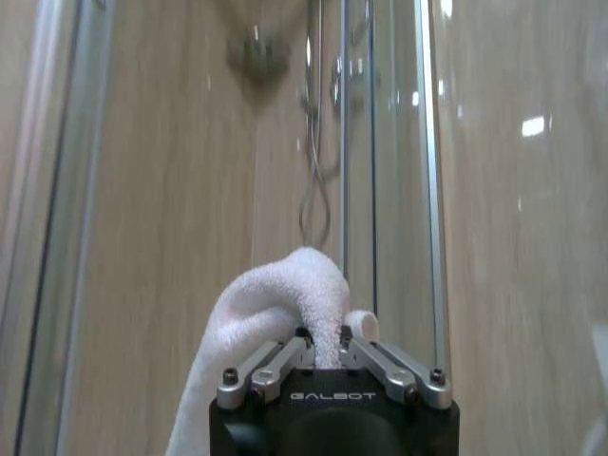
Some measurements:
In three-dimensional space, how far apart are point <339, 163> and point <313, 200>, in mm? Close to 127 mm.
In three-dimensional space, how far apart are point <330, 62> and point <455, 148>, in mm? Close to 517 mm.
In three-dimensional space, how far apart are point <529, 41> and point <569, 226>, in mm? Close to 337 mm.
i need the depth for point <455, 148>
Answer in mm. 776 mm or so.
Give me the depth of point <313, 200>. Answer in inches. Maybe 40.9 in.
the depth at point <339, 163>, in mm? I'd estimate 998 mm.
